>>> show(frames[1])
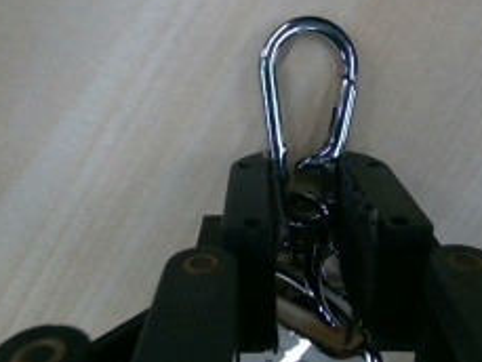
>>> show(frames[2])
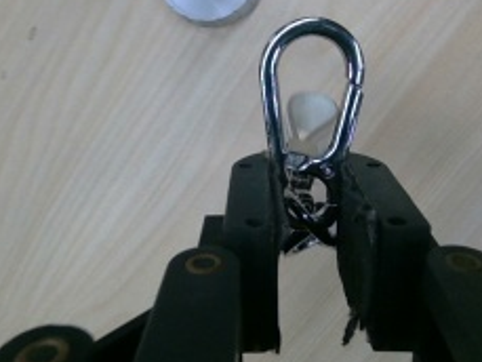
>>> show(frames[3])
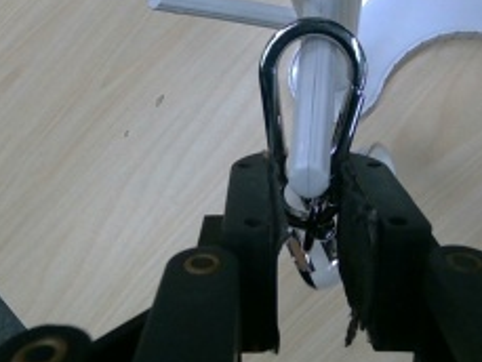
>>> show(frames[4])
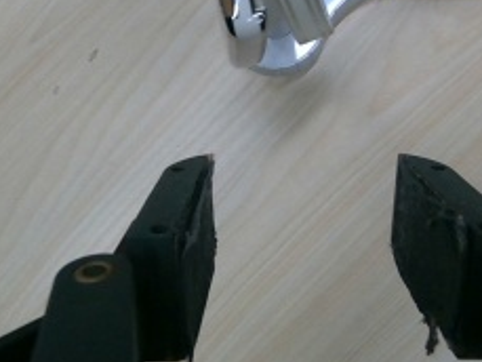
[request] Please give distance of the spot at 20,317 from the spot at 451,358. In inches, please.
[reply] 10.2 in
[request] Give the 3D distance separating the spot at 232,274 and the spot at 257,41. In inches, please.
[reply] 5.7 in
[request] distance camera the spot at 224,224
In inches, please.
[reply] 10.9 in
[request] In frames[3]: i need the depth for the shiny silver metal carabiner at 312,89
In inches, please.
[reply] 3.6 in
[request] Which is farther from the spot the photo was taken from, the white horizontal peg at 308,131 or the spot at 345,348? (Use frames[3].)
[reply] the spot at 345,348
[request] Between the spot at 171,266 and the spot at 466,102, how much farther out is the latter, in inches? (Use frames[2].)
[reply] 7.0 in
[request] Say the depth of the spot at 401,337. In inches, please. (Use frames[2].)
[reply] 3.1 in
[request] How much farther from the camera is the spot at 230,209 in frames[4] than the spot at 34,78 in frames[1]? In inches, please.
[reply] 6.6 in
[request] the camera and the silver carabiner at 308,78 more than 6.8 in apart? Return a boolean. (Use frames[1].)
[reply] false
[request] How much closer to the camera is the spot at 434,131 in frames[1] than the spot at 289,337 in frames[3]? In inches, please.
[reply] 7.8 in
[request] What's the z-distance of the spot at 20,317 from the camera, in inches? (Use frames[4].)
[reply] 11.6 in
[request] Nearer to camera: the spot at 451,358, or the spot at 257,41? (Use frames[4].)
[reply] the spot at 257,41
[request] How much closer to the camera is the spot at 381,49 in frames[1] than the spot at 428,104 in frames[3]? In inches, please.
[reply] 6.8 in
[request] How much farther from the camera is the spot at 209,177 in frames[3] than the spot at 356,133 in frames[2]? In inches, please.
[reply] 1.9 in
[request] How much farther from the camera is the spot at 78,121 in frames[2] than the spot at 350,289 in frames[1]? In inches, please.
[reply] 8.1 in
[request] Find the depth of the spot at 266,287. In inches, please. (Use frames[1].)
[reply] 2.9 in
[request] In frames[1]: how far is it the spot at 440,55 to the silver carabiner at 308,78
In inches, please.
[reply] 1.2 in
